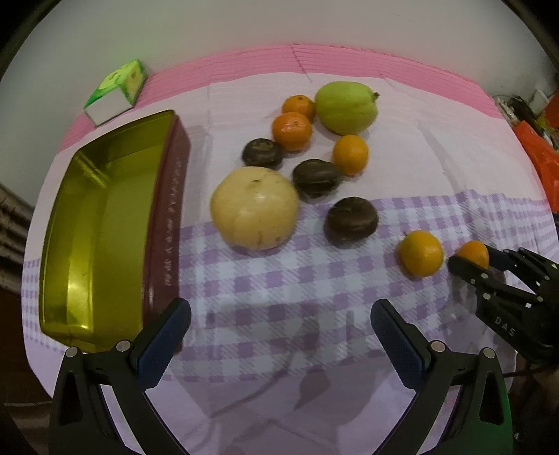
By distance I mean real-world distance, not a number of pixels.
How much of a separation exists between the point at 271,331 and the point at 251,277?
4.5 cm

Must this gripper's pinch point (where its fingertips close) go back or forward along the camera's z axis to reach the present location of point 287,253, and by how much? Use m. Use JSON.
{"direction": "forward", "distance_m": 0.040}

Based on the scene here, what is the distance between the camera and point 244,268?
16.7 centimetres

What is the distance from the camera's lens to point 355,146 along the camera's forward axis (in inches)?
6.78

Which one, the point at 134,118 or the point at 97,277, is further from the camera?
the point at 134,118

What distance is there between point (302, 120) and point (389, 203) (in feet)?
0.370

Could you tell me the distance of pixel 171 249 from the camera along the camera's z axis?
0.158 meters

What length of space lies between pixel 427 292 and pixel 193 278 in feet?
0.669

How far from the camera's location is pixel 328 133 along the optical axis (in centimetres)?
21.4

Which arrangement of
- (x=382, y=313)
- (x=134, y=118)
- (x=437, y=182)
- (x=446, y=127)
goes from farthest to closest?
(x=134, y=118) → (x=446, y=127) → (x=437, y=182) → (x=382, y=313)

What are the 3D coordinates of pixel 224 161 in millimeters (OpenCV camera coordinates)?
(-57, -76, 204)

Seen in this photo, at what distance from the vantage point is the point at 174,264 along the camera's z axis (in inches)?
6.34

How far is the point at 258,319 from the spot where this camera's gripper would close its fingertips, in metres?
0.040

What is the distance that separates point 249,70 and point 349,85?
20.6cm

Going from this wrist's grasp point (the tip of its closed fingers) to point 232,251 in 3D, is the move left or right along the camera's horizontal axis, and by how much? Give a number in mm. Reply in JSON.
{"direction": "left", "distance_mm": 39}

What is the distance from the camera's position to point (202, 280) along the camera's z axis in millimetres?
164

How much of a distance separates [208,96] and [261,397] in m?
0.355

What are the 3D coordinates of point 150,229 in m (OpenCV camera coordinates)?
(-0.089, -0.005, 0.128)

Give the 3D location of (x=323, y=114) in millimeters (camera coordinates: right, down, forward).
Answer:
(43, -121, 187)

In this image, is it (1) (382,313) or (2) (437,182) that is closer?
(1) (382,313)

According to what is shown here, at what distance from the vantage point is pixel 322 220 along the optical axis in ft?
0.589

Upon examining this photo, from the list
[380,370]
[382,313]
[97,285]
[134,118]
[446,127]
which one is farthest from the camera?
[134,118]

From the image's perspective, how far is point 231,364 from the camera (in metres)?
0.142

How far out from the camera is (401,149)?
0.209m

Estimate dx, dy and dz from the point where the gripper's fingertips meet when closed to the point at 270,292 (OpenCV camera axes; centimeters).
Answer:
(-0.7, 0.8, 3.0)

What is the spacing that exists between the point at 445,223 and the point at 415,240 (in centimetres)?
7.8

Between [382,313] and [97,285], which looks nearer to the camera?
[382,313]
